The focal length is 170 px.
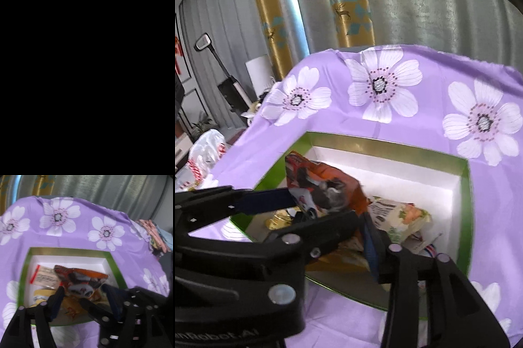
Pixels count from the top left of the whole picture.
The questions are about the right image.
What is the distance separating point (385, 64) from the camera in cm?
36.8

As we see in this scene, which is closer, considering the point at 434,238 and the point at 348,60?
the point at 434,238

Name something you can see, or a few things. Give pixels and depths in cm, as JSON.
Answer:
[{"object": "white-green packet", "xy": [398, 217], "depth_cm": 14.8}, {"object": "upright vacuum", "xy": [229, 79], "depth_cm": 83.9}, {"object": "box", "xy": [465, 214], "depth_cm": 15.7}, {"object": "white plastic bag", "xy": [205, 150], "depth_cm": 54.9}]

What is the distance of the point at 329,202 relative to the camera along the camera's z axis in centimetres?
10.8

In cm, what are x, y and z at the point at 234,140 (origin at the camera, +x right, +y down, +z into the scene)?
(-115.8, -34.6, 135.6)

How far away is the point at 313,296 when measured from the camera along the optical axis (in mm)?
159

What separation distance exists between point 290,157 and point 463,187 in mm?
219

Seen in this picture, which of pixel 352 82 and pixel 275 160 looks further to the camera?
pixel 352 82

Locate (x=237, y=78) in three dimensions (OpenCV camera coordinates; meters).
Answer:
(-1.008, -0.898, 1.062)

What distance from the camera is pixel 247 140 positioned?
0.43 meters

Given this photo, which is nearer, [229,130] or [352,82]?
[352,82]

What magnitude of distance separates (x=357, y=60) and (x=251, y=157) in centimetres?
38.5

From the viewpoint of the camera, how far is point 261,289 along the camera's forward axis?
0.03m

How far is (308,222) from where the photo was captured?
73 millimetres

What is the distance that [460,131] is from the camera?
33.6 cm

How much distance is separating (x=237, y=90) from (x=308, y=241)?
54.47 inches

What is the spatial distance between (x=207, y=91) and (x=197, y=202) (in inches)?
92.90

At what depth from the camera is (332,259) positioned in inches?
6.12
